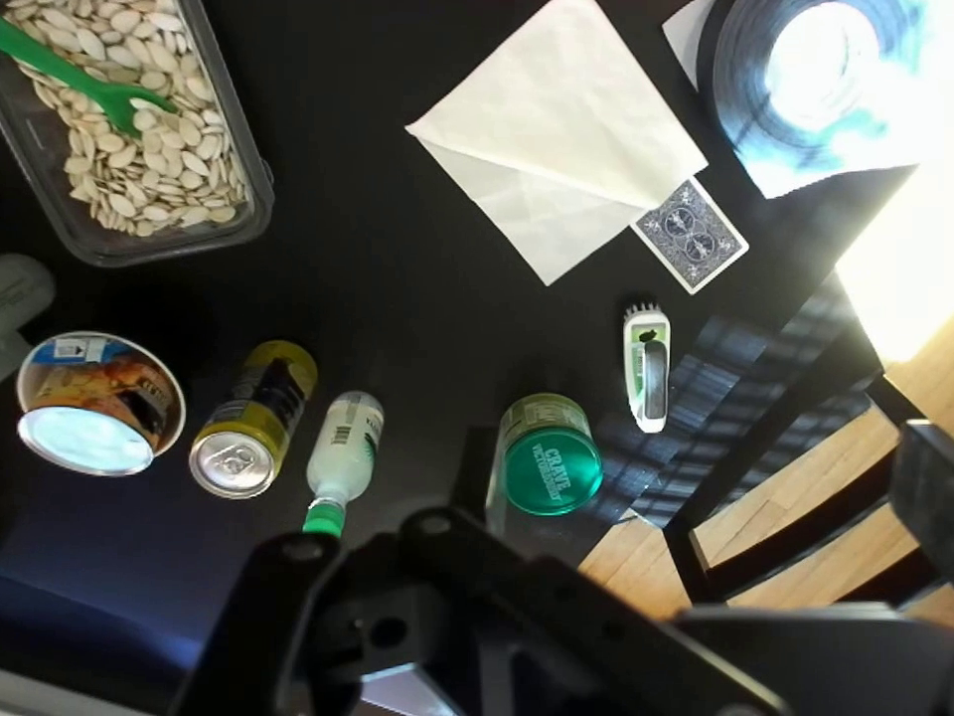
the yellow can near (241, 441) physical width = 5.1 centimetres
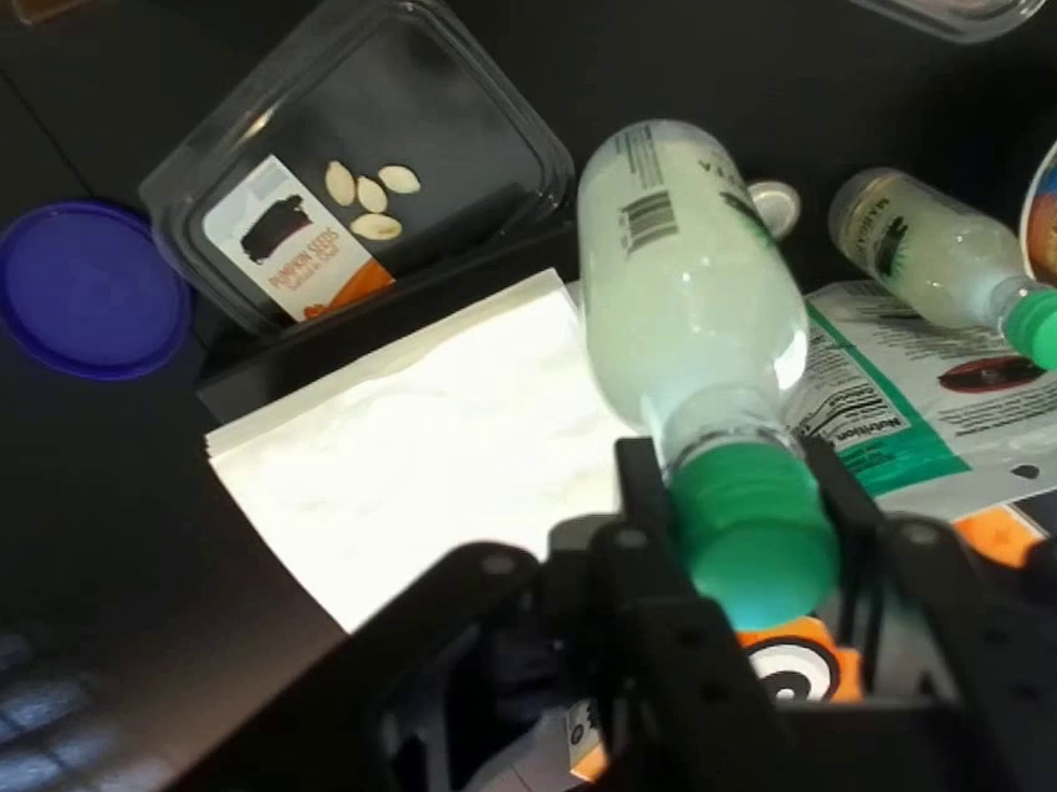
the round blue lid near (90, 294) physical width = 8.0 centimetres
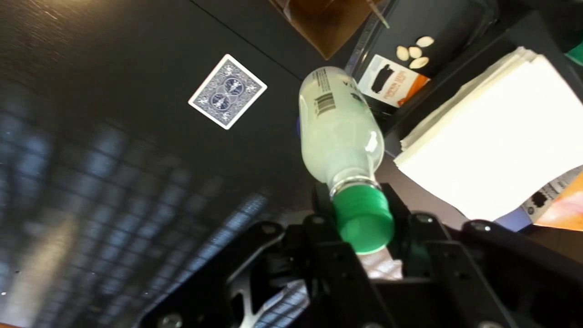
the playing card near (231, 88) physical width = 6.3 centimetres
